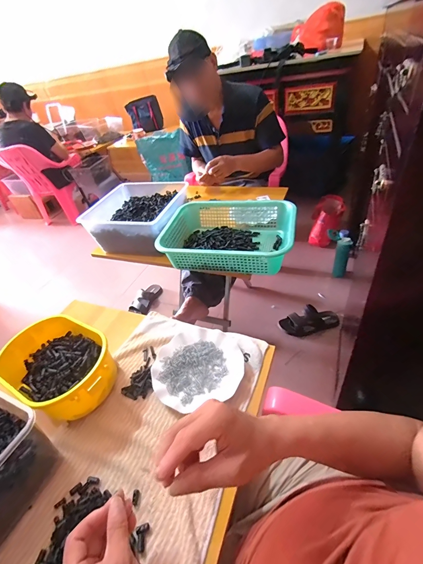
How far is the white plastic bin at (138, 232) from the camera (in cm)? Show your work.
Opposite edges: (77, 218), (171, 217)
True span ≈ 34.3 cm
Apparent span = sqrt((171 - 77)^2 + (218 - 217)^2) = 94 px
Focal length ≈ 280 px
Depth = focal length * true span / apparent span = 280 * 34.3 / 94 = 102.2 cm
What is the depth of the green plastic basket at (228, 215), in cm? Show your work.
Opposite edges: (155, 240), (294, 239)
True span ≈ 43.9 cm
Apparent span = sqrt((294 - 155)^2 + (240 - 239)^2) = 139 px
Depth = focal length * true span / apparent span = 280 * 43.9 / 139 = 88.4 cm
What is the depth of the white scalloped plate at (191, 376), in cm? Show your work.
Opposite edges: (150, 371), (244, 371)
True span ≈ 19.5 cm
Apparent span = 244 - 150 = 94 px
Depth = focal length * true span / apparent span = 280 * 19.5 / 94 = 58.1 cm
